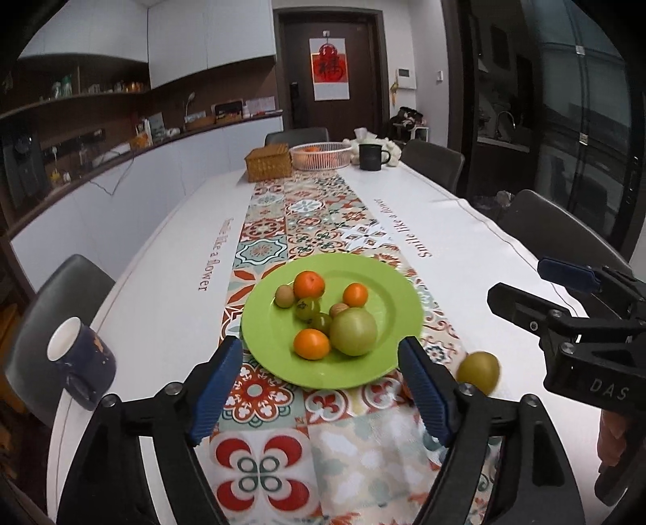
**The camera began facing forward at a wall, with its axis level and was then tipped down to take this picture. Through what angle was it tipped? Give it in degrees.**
35 deg.

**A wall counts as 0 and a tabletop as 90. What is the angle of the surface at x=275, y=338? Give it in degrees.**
68 deg.

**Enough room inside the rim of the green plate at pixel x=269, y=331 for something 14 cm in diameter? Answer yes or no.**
Yes.

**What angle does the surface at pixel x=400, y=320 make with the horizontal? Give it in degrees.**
20 deg.

